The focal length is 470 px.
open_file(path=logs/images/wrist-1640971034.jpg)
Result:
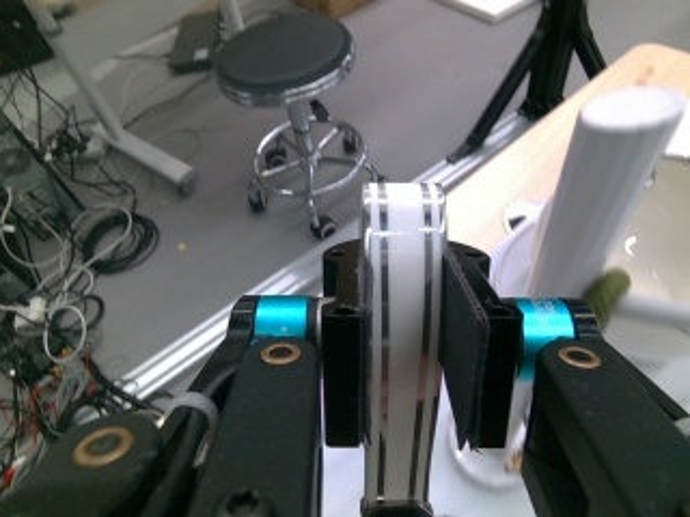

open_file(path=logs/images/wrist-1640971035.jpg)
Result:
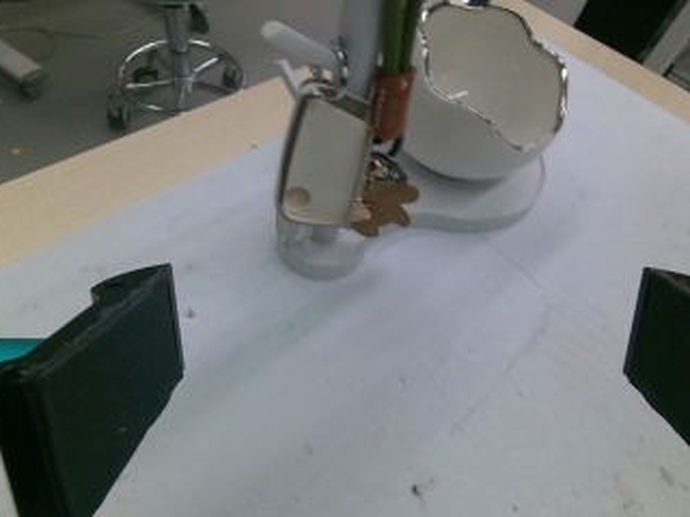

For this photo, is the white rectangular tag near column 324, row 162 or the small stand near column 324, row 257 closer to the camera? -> the white rectangular tag
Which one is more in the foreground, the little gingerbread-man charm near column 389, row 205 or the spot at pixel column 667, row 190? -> the little gingerbread-man charm near column 389, row 205
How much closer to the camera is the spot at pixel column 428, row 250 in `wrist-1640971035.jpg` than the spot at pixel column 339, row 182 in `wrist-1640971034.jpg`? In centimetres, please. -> 88.2 centimetres
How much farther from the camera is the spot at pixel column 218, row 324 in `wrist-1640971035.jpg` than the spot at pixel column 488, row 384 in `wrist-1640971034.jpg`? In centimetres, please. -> 19.5 centimetres
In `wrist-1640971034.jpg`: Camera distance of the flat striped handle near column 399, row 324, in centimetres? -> 8.5 centimetres
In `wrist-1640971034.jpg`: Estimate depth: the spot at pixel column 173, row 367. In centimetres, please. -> 110.0 centimetres
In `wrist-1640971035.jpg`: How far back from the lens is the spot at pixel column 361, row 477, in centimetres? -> 23.1 centimetres
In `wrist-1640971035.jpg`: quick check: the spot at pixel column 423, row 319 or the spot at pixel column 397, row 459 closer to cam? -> the spot at pixel column 397, row 459
